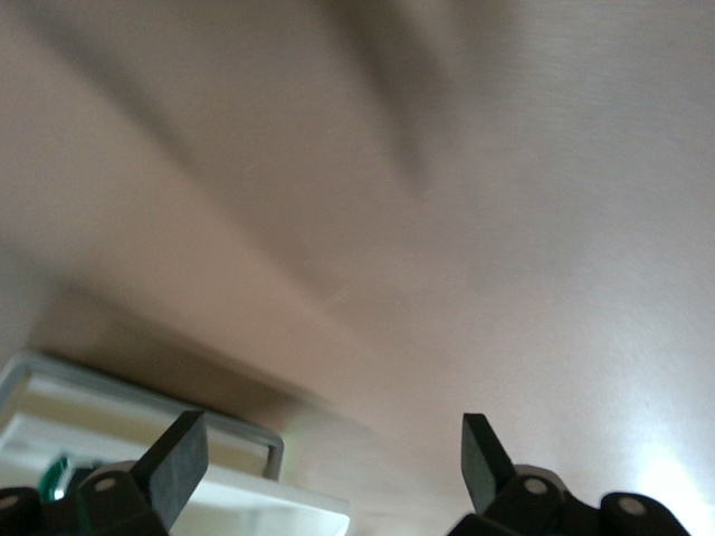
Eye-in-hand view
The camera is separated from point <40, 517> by 9.8 cm.
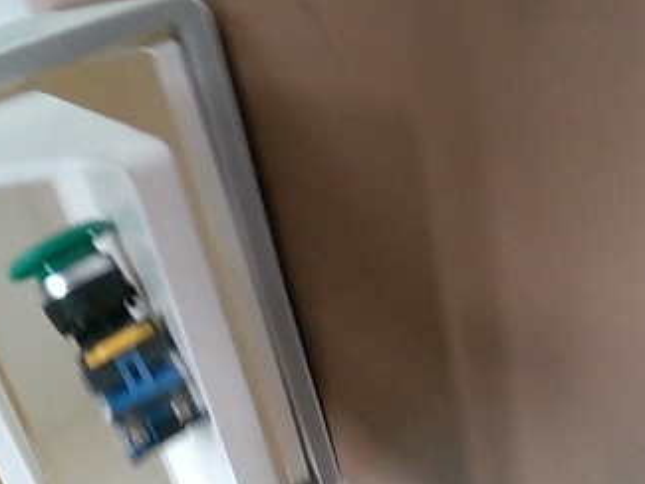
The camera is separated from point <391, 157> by 25.3 cm.
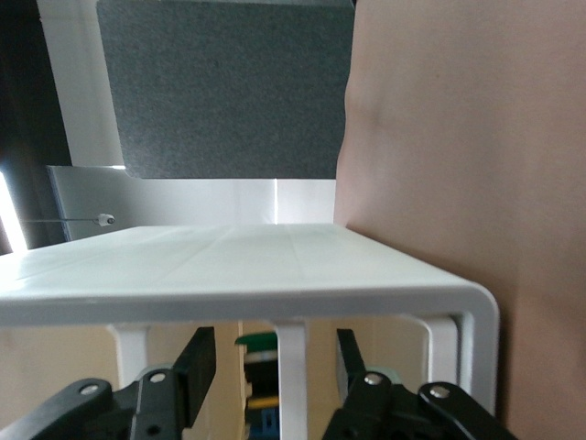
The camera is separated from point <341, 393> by 13.3 cm.
